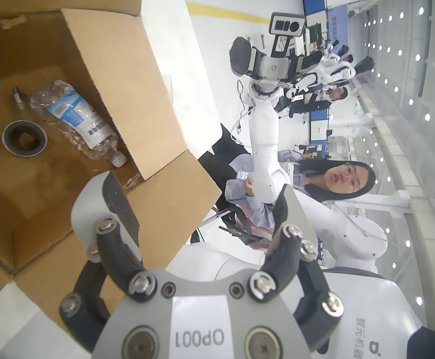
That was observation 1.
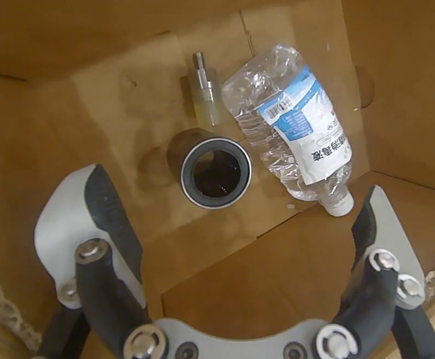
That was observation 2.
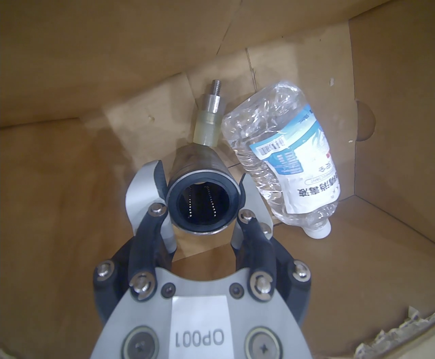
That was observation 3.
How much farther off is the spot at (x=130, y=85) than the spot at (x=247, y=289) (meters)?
0.061
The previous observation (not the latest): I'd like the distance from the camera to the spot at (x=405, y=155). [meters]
0.250
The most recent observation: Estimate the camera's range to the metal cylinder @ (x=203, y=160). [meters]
0.112
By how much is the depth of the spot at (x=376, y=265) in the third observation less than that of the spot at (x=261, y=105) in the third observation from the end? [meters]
0.289
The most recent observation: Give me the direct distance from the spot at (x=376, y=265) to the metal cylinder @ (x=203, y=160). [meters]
0.194
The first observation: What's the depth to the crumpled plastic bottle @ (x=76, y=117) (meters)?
0.263
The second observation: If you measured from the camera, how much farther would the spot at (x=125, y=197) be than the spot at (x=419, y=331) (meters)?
0.172
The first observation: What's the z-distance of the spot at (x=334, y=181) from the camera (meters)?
0.727
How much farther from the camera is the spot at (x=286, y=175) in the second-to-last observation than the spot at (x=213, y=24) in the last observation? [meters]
0.156
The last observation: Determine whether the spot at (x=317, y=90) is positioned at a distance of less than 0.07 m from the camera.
no
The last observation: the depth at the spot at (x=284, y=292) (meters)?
0.068
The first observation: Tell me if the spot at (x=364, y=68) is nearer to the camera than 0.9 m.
no
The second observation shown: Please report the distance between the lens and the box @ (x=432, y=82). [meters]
0.194
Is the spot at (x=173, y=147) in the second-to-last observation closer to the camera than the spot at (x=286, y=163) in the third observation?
no
